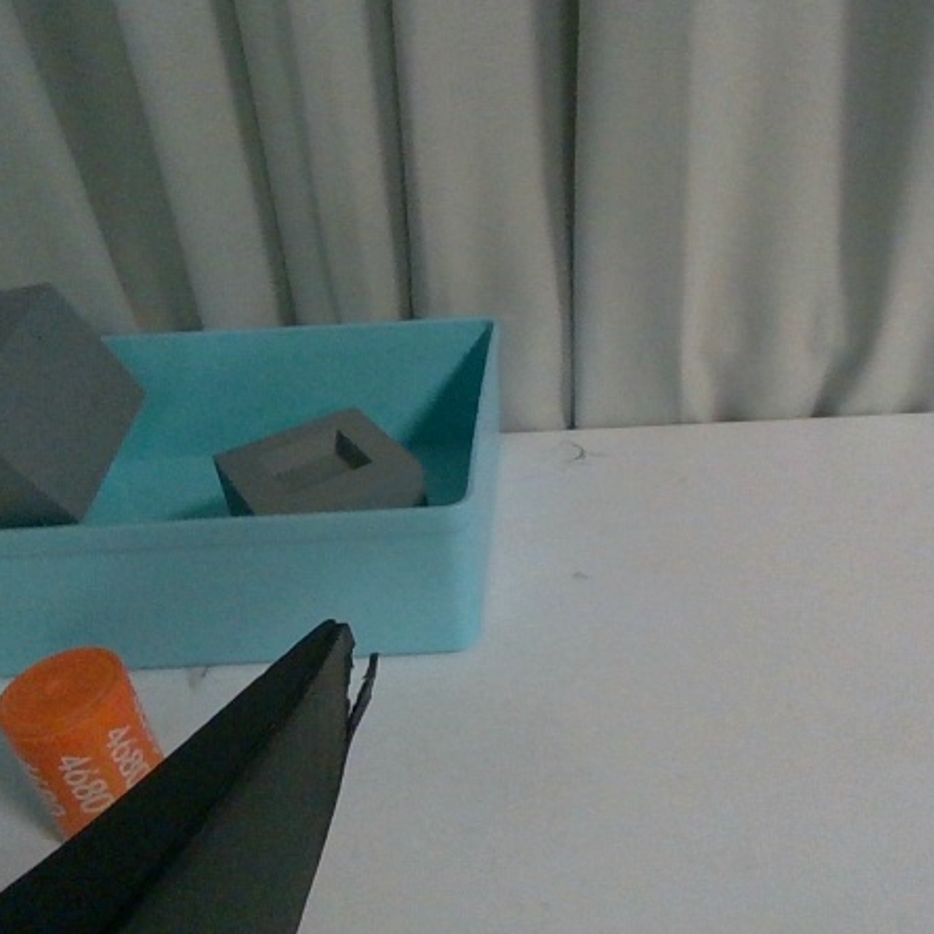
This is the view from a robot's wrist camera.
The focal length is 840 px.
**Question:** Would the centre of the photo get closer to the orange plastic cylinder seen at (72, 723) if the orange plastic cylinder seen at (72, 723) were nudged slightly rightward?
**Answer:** yes

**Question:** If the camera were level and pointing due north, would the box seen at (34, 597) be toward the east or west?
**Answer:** west

